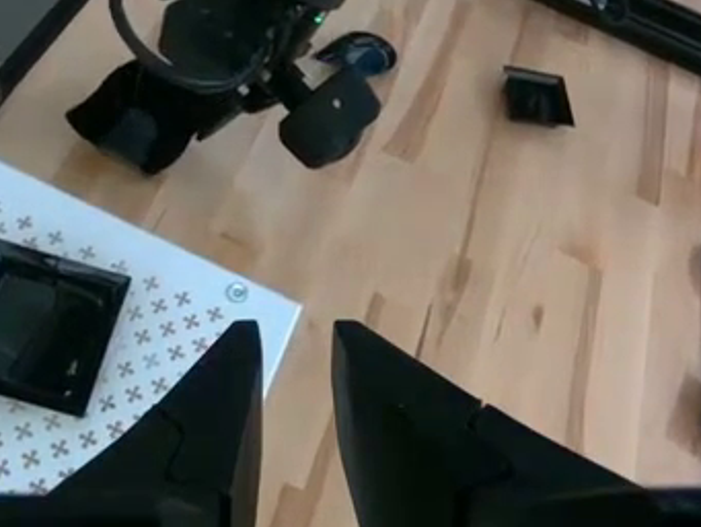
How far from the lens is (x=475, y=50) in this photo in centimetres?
67.4

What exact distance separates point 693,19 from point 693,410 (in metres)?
0.45

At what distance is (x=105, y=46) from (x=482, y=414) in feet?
1.79

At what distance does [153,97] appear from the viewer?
19.34 inches

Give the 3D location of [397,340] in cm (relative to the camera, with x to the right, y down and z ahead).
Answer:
(3.2, 5.6, 50.0)

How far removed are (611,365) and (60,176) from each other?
44.4 centimetres

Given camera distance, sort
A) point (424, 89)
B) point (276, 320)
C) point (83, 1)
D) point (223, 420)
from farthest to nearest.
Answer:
point (424, 89) → point (83, 1) → point (276, 320) → point (223, 420)

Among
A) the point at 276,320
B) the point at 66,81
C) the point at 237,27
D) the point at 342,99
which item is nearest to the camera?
the point at 276,320

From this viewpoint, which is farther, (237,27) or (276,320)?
(237,27)

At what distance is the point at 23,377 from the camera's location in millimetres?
244

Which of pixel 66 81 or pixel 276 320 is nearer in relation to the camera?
pixel 276 320

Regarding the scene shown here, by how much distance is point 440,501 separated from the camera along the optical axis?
0.222 ft

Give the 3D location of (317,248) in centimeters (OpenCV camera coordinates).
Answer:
(-2.7, -1.2, 51.3)

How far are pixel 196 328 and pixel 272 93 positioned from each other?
19.5 cm

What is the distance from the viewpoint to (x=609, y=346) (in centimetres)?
56.0

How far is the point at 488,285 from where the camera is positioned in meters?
0.55

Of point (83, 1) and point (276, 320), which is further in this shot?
point (83, 1)

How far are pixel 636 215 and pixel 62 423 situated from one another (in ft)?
1.77

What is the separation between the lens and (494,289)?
54.8 centimetres

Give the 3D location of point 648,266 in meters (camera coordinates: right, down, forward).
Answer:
(0.250, 0.002, 0.612)

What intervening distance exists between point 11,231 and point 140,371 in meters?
0.09

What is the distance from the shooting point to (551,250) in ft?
1.93

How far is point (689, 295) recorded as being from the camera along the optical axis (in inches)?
24.06
